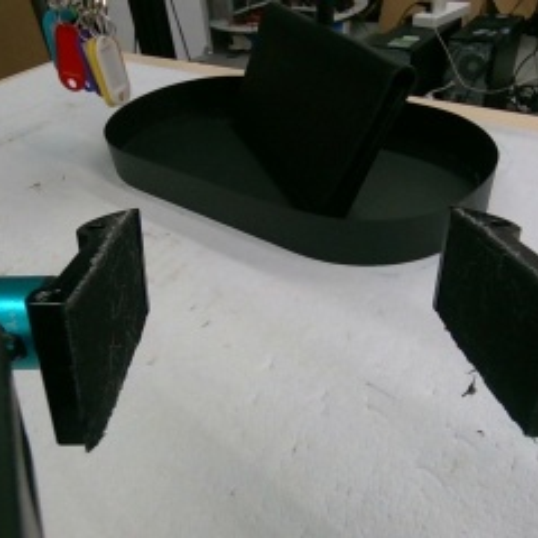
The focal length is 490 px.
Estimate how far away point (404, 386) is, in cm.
20.3
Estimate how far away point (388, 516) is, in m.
0.164
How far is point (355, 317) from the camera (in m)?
0.236
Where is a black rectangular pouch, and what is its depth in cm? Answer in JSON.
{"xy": [323, 93], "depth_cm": 29.6}
